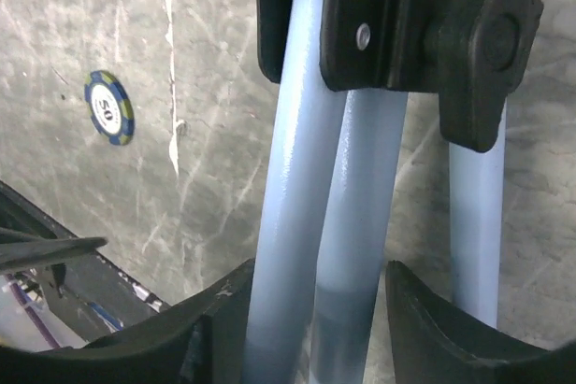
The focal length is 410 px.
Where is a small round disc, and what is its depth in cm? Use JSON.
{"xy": [108, 101], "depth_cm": 21.6}
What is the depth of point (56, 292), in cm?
36.5
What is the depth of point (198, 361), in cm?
7.8
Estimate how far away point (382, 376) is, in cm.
18.2
